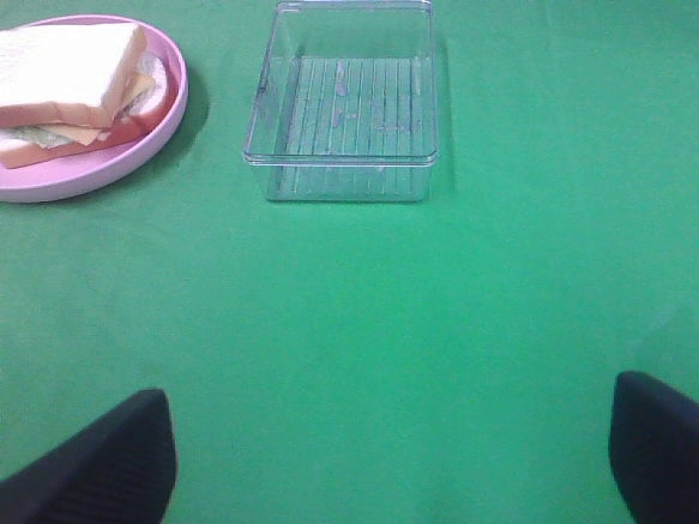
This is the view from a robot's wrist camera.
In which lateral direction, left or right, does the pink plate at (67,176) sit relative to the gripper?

Confirmed: left.

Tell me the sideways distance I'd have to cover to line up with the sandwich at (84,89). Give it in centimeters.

Close to 21.2 centimeters left.

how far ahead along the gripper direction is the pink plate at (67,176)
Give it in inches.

Approx. 12.7 inches.

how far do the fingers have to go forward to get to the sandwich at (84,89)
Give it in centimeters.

About 36.5 centimeters.

